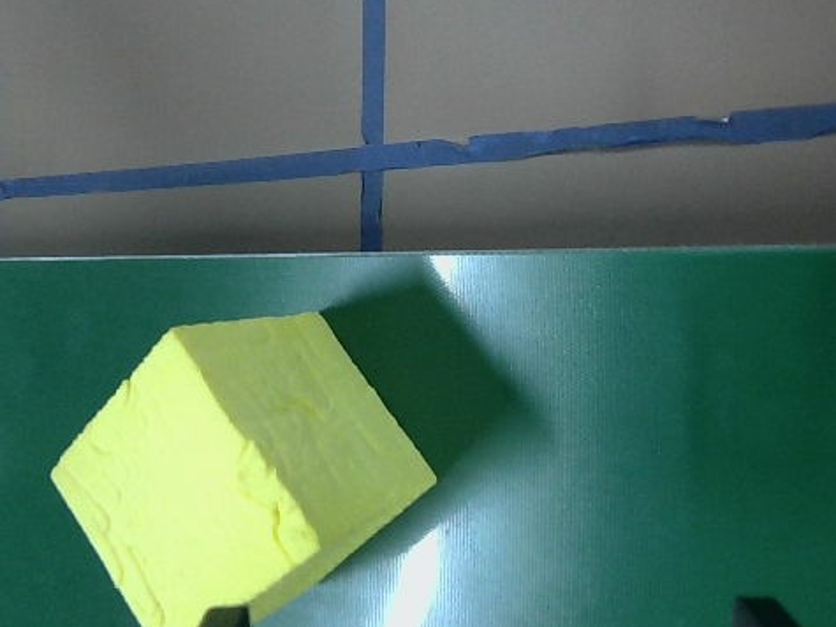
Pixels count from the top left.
Operator: Ignore everything else; how wide is the yellow block in millimeters?
Robot: 84 millimeters
Operator: Tell me how far into the scene the yellow block sits, measured from the camera. I need it in millimeters.
Robot: 188 millimeters
